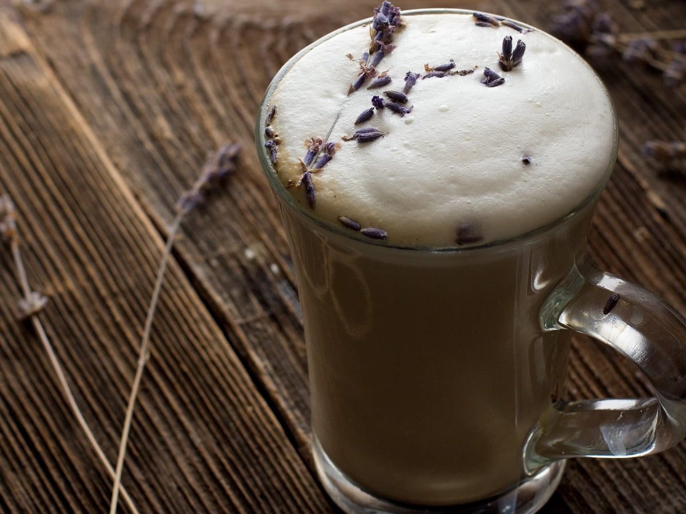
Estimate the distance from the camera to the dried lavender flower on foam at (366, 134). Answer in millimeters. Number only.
295
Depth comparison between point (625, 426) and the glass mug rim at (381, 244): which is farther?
point (625, 426)
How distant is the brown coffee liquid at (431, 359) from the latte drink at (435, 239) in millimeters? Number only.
43
